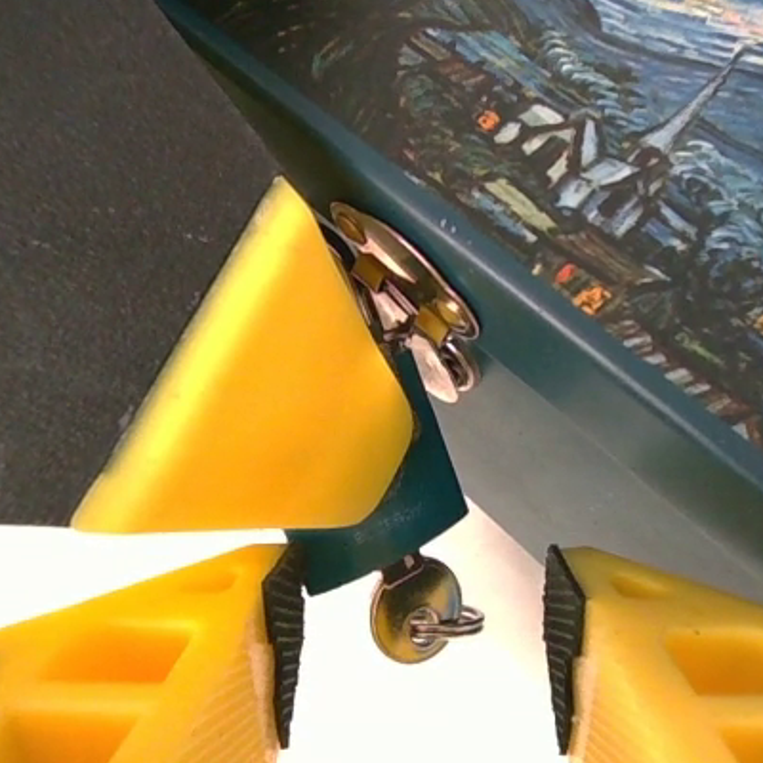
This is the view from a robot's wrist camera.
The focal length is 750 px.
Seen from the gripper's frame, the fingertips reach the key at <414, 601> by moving 0.1cm to the left, 0.8cm down and 0.4cm forward.
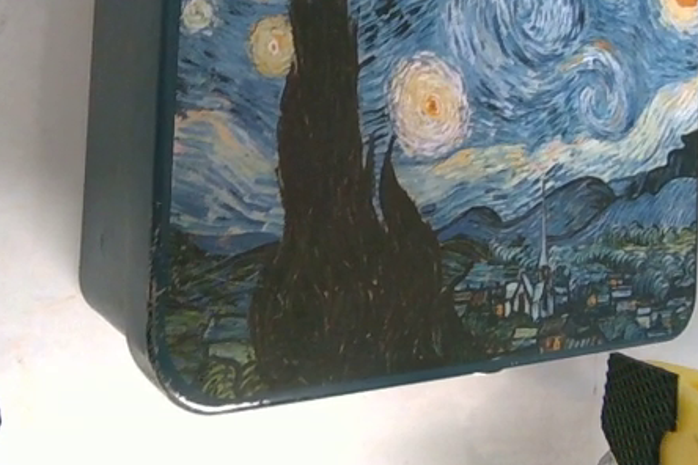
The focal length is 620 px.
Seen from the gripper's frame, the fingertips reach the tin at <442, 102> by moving 3.3cm to the right, 2.5cm up and 6.1cm forward.
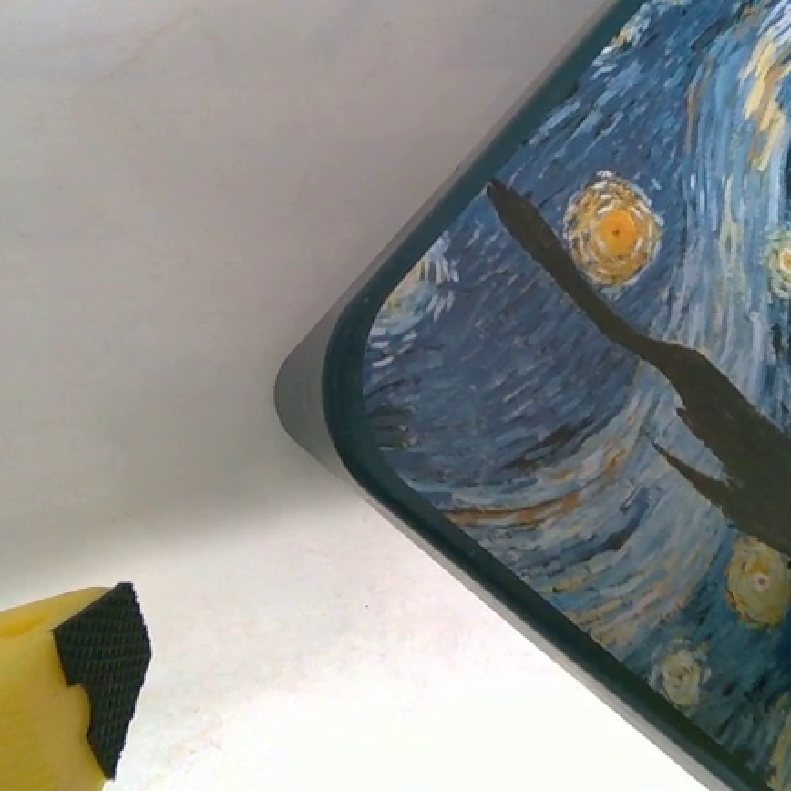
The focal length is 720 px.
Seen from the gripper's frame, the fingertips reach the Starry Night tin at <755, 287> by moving 3.7cm to the right, 3.9cm up and 2.0cm forward.
